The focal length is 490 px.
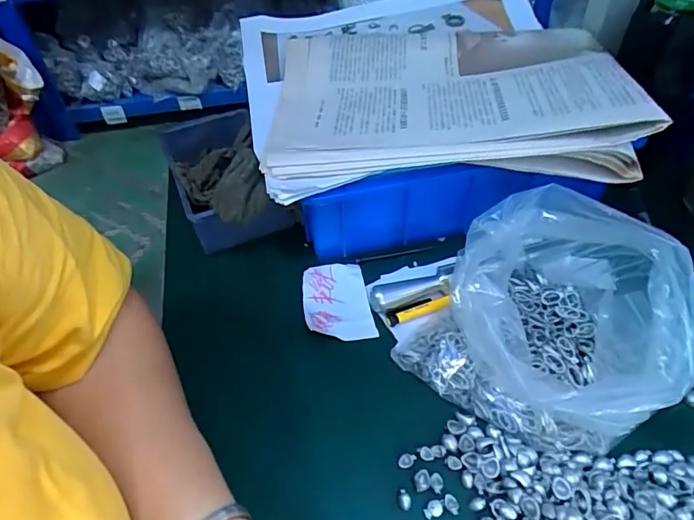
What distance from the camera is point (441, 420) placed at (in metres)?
0.33

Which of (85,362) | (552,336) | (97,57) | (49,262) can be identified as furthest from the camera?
(97,57)

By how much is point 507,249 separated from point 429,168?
82 mm

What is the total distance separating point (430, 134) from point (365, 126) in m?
0.05

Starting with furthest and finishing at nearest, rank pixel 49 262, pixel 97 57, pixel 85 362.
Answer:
pixel 97 57 → pixel 85 362 → pixel 49 262

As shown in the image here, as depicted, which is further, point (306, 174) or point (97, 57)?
point (97, 57)

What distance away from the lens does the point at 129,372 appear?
0.27 metres

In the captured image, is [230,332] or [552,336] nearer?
[552,336]

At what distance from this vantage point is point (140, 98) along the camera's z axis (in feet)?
7.47

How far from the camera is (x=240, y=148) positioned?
1.416 ft

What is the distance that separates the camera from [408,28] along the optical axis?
0.48m

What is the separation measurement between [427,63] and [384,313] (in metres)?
0.23

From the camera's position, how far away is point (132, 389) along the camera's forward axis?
26.2cm

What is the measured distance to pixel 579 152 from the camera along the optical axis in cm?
34.2

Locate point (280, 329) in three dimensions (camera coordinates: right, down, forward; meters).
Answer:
(-0.053, 0.056, 0.390)

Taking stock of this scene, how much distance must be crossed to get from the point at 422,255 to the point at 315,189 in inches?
4.82

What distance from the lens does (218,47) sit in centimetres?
259.0

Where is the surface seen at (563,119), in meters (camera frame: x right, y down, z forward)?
(0.148, -0.096, 0.337)

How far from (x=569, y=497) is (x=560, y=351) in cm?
8.9

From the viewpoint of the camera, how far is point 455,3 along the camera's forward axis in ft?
1.64

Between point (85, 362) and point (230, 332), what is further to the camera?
point (230, 332)

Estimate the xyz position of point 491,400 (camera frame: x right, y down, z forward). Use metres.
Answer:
(0.095, 0.093, 0.330)

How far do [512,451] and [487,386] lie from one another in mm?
41
